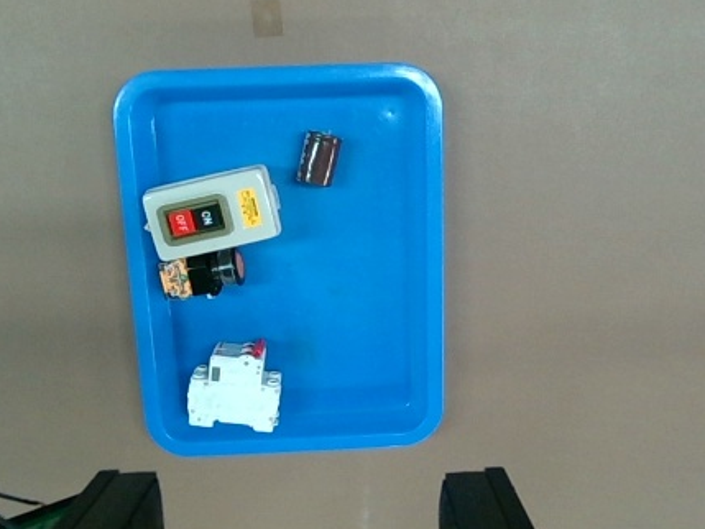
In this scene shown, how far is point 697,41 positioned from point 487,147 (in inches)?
7.72

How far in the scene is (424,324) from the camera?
1.826 feet

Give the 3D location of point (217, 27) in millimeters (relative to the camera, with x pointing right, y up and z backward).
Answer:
(-109, 193, -514)

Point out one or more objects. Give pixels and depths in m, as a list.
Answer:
- blue tray (281, 73): 0.500 m

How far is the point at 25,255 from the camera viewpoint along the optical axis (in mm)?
546

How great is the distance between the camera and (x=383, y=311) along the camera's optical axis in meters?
0.576

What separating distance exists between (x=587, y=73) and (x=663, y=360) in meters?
0.276

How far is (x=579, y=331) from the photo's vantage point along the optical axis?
590 mm

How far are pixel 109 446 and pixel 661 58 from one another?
600 mm

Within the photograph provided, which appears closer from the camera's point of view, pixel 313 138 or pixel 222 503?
pixel 313 138

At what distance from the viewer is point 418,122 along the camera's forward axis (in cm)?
52.7

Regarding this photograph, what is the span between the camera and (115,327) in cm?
56.5

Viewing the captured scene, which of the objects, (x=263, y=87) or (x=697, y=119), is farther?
(x=697, y=119)

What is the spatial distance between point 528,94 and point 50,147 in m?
0.405

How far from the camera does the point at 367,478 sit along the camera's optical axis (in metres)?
0.612

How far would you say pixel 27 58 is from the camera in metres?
0.511

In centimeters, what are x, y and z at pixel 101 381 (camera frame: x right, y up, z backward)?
(-22.9, -10.7, -57.6)

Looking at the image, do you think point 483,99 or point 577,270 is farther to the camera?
point 577,270
